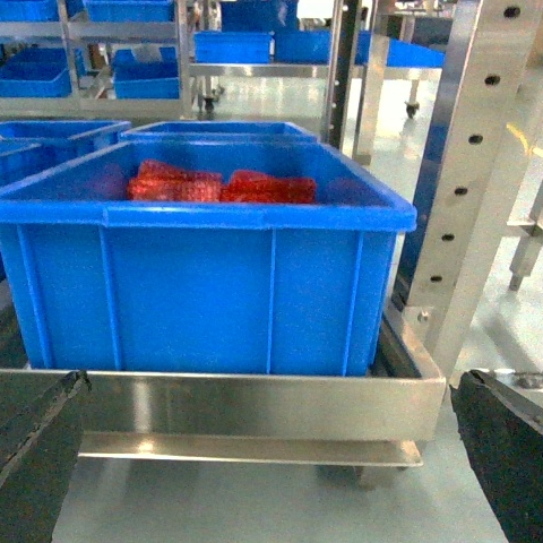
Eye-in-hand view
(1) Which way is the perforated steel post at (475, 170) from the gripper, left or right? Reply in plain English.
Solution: The perforated steel post at (475, 170) is positioned to the gripper's right.
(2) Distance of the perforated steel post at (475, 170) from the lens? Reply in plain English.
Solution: From where the picture was taken, the perforated steel post at (475, 170) is about 0.420 m away.
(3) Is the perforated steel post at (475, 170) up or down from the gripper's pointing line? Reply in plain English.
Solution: To aim directly at the perforated steel post at (475, 170), the end effector must shift, in its own frame, down.
